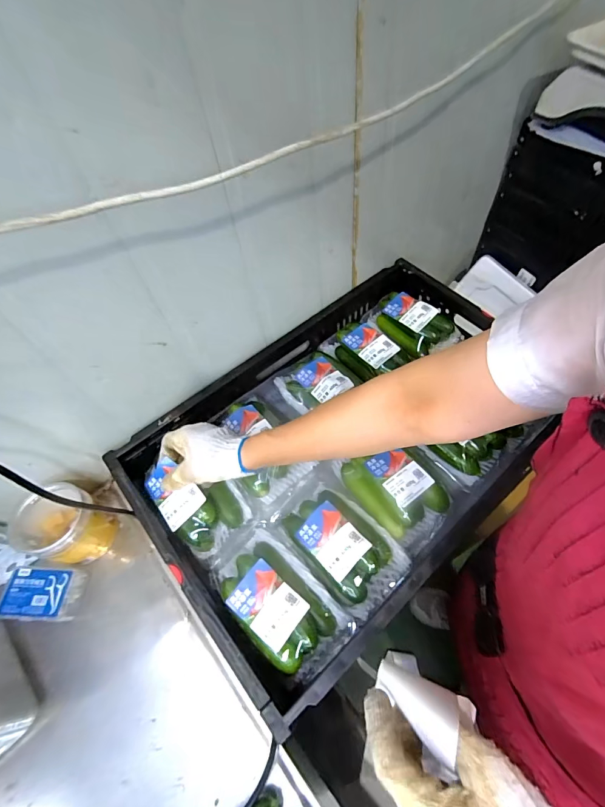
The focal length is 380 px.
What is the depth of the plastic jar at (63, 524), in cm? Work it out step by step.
Opposite edges: (8, 525), (119, 525)
Physical span ≈ 14.3 cm
Apparent span = 119 - 8 = 111 px
Depth = focal length × physical span / apparent span = 380 × 14.3 / 111 = 49.0 cm
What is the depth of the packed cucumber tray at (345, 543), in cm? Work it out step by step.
Opposite edges: (296, 504), (390, 594)
Physical span ≈ 16.5 cm
Apparent span = √((390 - 296)² + (594 - 504)²) = 130 px
Depth = focal length × physical span / apparent span = 380 × 16.5 / 130 = 48.2 cm
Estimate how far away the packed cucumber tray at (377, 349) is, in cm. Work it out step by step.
Opposite edges: (342, 330), (391, 371)
Physical span ≈ 10.6 cm
Apparent span = √((391 - 342)² + (371 - 330)²) = 64 px
Depth = focal length × physical span / apparent span = 380 × 10.6 / 64 = 62.9 cm
